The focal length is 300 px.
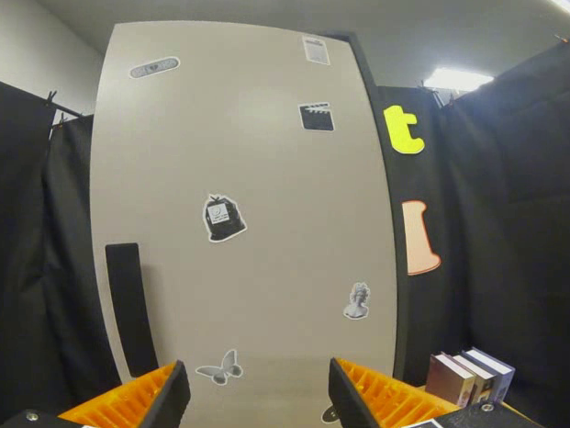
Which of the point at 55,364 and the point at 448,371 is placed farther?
the point at 55,364

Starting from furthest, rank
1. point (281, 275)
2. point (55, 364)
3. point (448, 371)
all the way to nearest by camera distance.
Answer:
point (55, 364) > point (448, 371) > point (281, 275)

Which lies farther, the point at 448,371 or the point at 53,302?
the point at 53,302

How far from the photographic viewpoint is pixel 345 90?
1.266 ft

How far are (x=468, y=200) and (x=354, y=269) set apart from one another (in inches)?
36.28

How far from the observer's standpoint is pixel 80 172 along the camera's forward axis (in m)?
0.98

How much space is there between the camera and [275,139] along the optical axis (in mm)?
339

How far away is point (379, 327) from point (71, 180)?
1.17 meters

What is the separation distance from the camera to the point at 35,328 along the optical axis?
672 millimetres

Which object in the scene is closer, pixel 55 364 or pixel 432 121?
pixel 55 364

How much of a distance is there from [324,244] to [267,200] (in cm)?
8.7

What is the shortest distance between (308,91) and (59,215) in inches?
39.71

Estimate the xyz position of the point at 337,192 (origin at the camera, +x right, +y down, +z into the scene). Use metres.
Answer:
(0.063, -0.030, 0.355)

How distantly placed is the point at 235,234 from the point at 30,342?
94.9cm

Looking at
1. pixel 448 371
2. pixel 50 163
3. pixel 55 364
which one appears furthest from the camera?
pixel 50 163

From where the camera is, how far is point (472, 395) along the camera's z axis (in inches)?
14.79

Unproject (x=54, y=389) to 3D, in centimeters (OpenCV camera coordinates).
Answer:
(-77.6, 67.2, 61.4)

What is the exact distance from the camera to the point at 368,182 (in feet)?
1.22

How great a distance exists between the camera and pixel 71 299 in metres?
0.80

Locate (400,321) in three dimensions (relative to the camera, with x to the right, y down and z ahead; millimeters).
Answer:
(159, 160, 360)

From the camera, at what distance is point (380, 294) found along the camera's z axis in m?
0.36

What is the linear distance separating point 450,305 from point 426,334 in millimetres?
155

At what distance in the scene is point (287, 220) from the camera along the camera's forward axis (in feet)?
1.08
